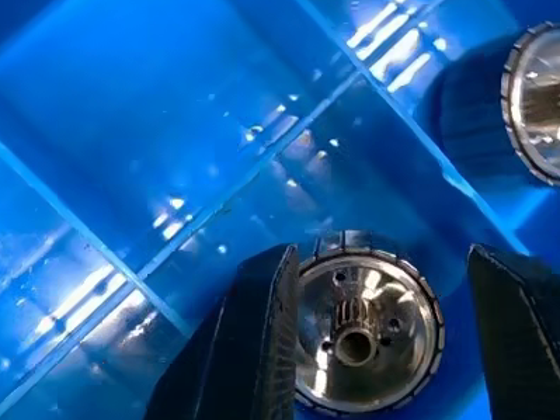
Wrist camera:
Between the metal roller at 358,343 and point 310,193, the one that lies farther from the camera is point 310,193.
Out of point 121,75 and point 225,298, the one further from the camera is point 121,75.
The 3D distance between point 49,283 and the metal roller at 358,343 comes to 6.8cm.
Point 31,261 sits 12.2cm from the camera.
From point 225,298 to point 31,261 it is 6.3cm.
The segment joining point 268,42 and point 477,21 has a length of 5.2cm.
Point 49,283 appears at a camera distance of 12.3cm.
